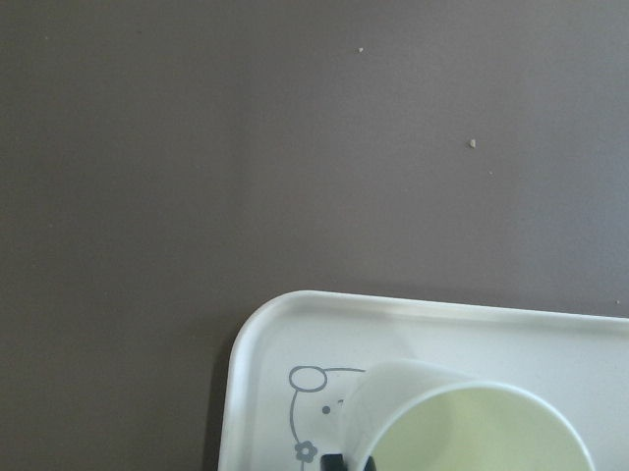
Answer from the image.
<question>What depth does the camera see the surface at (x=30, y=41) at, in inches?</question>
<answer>Around 8.2 in.</answer>
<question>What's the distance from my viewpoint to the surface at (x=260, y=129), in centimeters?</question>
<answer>22.9 cm or so.</answer>
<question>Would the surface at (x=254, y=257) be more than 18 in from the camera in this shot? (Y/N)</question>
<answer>N.</answer>
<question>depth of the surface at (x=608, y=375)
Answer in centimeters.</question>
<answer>The surface at (x=608, y=375) sits about 25.8 cm away.</answer>
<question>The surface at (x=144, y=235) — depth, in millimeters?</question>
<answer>The surface at (x=144, y=235) sits about 210 mm away.</answer>
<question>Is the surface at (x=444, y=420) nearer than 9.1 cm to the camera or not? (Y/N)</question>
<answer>N.</answer>
